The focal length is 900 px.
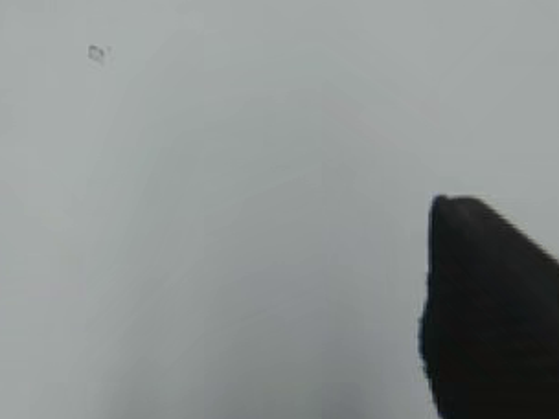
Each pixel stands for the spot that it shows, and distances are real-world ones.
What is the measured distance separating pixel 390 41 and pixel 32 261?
0.20 meters

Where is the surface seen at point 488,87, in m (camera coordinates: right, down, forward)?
(0.098, -0.058, 0.429)

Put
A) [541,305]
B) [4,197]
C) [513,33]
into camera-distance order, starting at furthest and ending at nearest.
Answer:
[513,33] > [4,197] > [541,305]

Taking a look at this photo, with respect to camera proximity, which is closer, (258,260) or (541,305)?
(541,305)

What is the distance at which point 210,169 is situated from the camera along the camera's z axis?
15.28 inches

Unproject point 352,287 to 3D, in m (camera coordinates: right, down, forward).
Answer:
(0.029, 0.031, 0.372)

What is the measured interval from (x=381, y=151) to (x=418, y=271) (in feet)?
0.19

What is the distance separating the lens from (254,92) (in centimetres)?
41.0

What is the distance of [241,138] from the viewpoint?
0.40 meters

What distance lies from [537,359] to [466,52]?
1.188 ft

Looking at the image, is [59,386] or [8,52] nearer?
[59,386]

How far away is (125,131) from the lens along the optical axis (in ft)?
1.28

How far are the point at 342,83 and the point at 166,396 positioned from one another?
165 millimetres

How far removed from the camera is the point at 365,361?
1.177 feet

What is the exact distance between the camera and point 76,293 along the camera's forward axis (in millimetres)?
355

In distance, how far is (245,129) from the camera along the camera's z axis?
0.40 meters

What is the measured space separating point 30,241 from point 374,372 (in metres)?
0.14

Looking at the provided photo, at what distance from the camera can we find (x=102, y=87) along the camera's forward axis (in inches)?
15.78

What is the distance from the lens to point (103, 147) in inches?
15.20

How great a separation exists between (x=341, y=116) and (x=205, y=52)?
2.78 inches

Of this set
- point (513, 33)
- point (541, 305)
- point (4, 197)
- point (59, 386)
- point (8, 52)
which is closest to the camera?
point (541, 305)

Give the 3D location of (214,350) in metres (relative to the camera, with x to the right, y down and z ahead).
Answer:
(-0.025, 0.053, 0.352)
